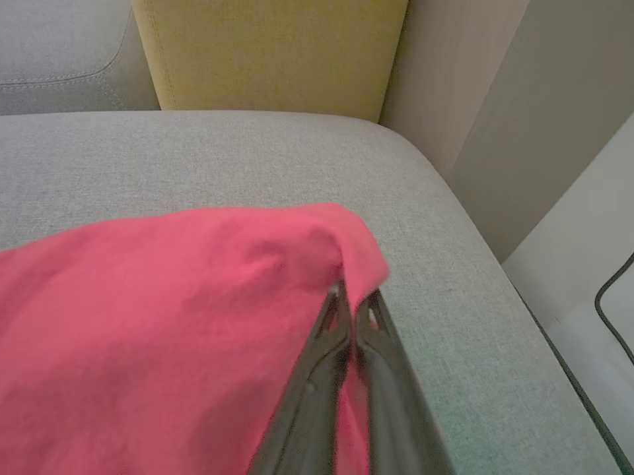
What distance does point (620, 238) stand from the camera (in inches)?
15.16

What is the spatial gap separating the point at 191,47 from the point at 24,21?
28.0cm

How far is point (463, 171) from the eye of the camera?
38.6cm

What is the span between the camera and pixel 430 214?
0.896 feet

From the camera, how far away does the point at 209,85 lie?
1.344ft

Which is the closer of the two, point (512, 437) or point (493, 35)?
point (512, 437)

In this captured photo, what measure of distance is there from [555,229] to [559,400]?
41.7 centimetres

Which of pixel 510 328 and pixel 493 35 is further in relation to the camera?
pixel 493 35

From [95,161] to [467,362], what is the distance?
297mm

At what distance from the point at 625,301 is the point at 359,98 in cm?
45.3

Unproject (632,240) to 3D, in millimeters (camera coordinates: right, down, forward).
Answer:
(405, 2, 371)

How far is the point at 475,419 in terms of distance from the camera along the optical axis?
157 millimetres

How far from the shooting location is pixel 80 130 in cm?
29.1

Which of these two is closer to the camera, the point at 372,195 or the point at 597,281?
the point at 372,195

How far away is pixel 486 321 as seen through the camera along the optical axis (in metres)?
0.200

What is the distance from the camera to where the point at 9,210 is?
217 mm

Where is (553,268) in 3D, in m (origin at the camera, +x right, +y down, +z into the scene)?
(0.389, 0.049, 0.494)

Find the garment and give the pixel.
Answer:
(144,316)

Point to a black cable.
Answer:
(599, 305)
